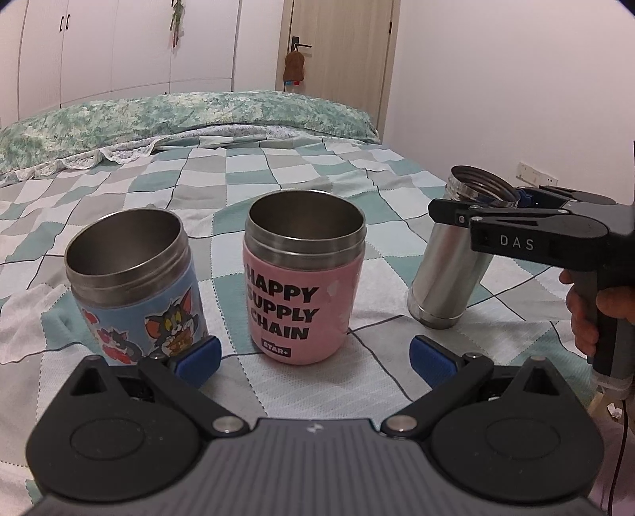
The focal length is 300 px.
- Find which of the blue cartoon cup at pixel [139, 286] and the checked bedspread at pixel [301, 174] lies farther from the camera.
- The checked bedspread
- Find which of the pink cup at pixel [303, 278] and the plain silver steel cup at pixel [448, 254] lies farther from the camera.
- The plain silver steel cup
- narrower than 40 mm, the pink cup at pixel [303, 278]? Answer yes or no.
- No
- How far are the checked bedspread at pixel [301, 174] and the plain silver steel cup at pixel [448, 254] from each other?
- 441 mm
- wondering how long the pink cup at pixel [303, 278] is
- 129 mm
